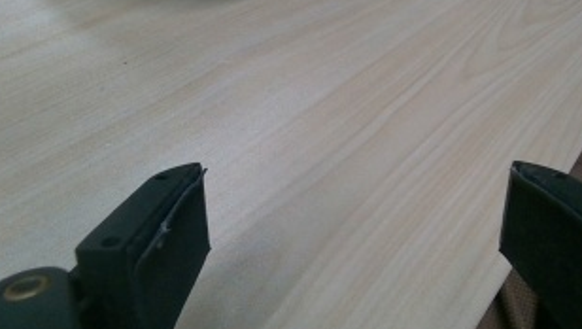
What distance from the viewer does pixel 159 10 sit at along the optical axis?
0.605 feet

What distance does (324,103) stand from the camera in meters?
0.183

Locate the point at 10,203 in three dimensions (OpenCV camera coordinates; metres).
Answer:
(-0.088, 0.012, 0.134)

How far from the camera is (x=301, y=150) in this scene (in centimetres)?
16.8

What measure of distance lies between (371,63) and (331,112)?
0.133ft

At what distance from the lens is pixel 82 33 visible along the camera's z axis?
6.66 inches

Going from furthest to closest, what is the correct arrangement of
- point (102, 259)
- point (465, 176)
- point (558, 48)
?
point (558, 48) > point (465, 176) > point (102, 259)

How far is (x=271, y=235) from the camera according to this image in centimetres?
14.8

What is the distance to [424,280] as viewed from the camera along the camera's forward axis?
0.154 metres

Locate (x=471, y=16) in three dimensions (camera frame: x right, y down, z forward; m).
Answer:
(0.110, -0.091, 0.242)

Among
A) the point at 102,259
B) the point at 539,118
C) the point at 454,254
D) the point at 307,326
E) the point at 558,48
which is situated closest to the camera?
the point at 102,259

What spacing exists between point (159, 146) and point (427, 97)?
0.128 m

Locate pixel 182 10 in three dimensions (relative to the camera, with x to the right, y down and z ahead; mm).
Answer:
(-49, -70, 188)

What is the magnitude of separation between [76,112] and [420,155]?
0.140 metres

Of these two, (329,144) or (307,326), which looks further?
(329,144)

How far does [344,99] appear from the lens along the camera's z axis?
0.611 feet

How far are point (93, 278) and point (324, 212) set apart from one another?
0.102m

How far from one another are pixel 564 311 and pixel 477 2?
0.227 metres

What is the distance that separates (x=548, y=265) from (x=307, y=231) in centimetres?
8.6

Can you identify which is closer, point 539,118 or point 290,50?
point 290,50

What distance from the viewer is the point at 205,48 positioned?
0.181m

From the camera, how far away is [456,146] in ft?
0.621

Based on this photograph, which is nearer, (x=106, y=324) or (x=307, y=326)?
(x=106, y=324)
